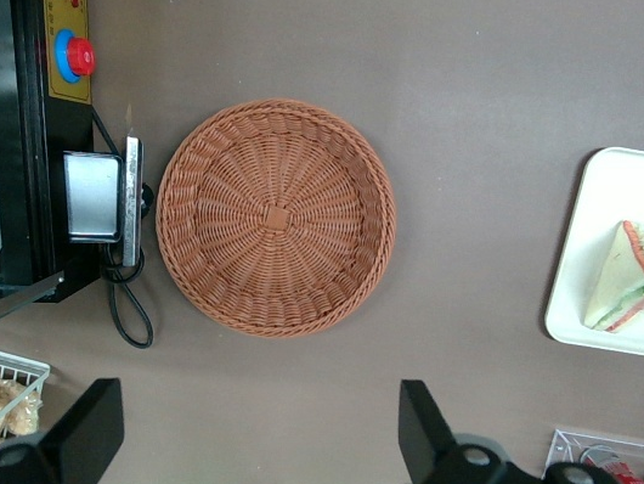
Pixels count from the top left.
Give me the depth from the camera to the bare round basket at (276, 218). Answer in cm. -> 60.7 cm.
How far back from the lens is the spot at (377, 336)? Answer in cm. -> 65.9 cm.
